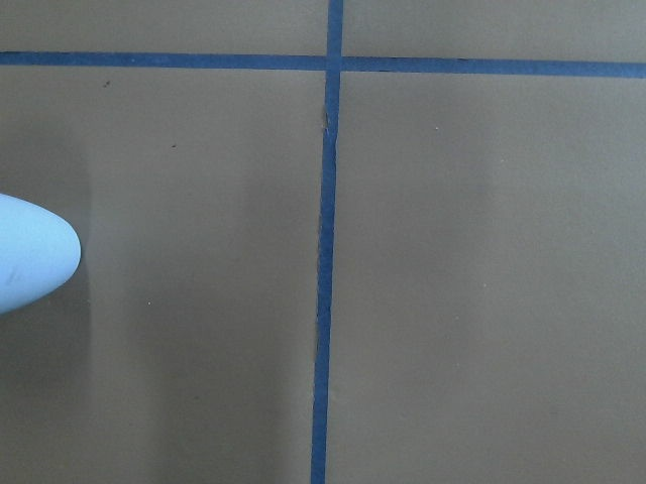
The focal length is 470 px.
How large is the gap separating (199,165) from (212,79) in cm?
6.1

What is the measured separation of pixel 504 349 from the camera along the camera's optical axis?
1.049 ft

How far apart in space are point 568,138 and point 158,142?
0.927ft

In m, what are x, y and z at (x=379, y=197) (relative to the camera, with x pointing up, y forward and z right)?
(0.030, 0.322, 0.038)

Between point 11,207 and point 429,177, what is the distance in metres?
0.258

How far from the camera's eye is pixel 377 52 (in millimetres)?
322

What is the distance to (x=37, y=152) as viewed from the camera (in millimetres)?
329

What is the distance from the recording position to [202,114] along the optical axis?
0.325 meters

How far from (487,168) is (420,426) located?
0.183 m

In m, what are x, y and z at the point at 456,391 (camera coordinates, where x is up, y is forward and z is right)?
(-0.104, 0.321, 0.091)

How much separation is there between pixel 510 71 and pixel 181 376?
1.018 ft

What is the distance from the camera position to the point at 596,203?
318 millimetres

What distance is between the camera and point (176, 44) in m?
0.326

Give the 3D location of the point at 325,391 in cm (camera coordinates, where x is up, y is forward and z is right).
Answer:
(-10.5, 32.4, 0.1)

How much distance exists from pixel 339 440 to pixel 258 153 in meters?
0.207

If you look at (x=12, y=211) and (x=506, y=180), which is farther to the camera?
(x=506, y=180)

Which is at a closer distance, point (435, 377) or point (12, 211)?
point (12, 211)

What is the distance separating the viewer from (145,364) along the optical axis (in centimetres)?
32.7

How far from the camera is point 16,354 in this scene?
33.0 centimetres

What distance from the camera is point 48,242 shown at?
28.7 cm
